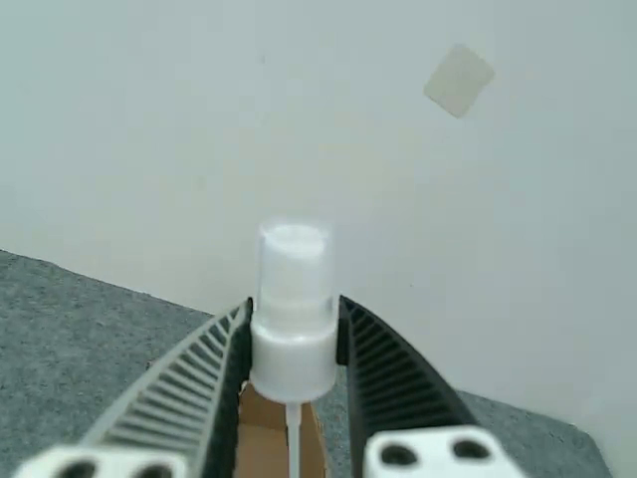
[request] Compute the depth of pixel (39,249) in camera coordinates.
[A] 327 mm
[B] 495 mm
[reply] [B] 495 mm
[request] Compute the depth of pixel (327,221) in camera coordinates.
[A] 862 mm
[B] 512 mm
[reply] [B] 512 mm
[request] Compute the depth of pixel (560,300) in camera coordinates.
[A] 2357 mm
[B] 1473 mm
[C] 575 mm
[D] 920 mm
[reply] [C] 575 mm
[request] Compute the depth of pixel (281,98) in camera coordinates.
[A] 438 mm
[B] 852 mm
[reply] [A] 438 mm
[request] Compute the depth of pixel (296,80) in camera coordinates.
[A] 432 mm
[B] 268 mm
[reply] [A] 432 mm
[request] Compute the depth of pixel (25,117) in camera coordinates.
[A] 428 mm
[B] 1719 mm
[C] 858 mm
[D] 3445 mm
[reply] [A] 428 mm
